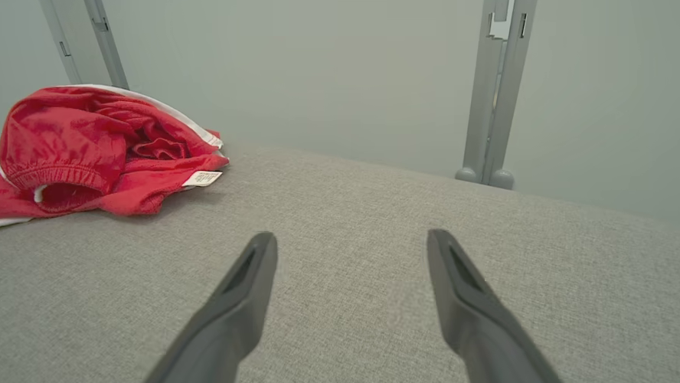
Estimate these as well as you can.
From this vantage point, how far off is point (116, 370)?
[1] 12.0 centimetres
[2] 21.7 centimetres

2

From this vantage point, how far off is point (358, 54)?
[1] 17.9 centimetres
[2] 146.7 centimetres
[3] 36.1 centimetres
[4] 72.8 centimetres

4

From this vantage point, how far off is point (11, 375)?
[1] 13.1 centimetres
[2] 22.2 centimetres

2

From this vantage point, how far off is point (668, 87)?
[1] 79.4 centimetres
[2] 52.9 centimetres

2

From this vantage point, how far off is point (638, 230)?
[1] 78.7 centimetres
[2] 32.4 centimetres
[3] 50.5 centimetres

2

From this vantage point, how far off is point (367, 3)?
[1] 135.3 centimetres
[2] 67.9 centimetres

2

